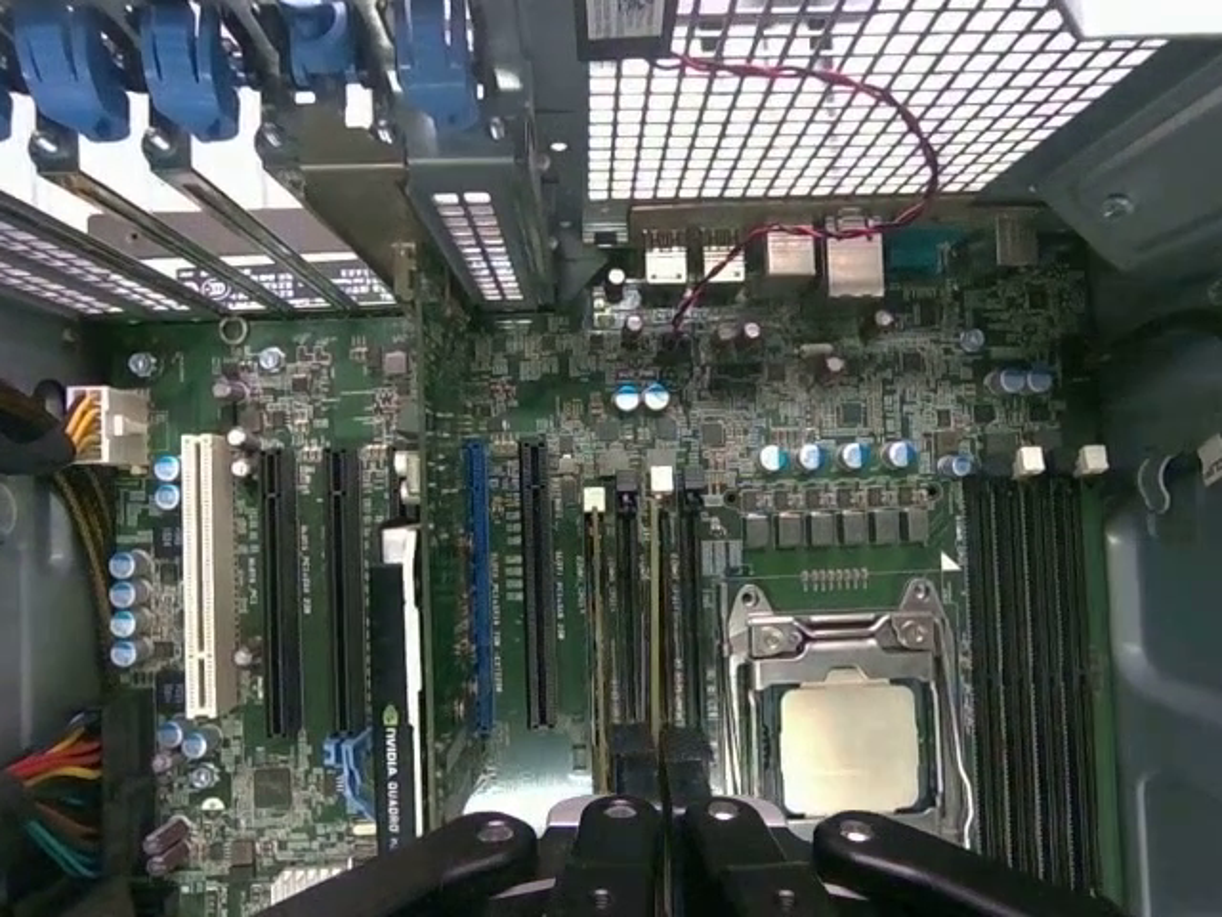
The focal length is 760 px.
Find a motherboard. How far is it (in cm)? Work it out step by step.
Position in the image: (625, 533)
Edge pixels: (139, 610), (985, 531)
Size in the image = √((985 − 139)² + (610 − 531)²) = 850 px
Actual size ≈ 27.2 cm
Distance = focal length × actual size / size in the image = 760 × 27.2 / 850 = 24.3 cm
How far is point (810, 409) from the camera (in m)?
0.247
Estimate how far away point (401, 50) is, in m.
0.119
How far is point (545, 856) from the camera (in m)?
0.102
